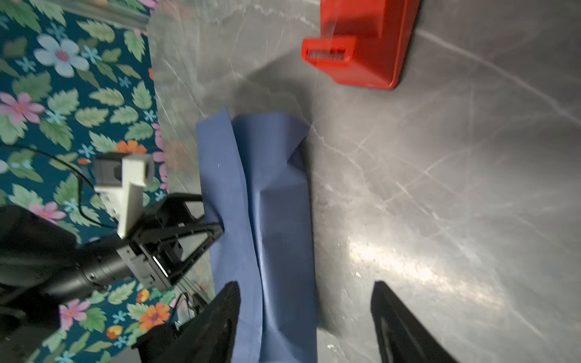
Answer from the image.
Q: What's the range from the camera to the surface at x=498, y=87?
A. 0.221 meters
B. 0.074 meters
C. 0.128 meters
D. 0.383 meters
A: C
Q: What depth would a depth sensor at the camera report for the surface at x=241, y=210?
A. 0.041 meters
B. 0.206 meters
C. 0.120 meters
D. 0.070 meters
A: B
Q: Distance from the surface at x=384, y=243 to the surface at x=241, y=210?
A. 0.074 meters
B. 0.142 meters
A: B
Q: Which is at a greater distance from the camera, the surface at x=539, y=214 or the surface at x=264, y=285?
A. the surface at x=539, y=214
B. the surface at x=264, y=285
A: B
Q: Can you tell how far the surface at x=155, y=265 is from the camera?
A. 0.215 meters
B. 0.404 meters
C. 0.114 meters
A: A
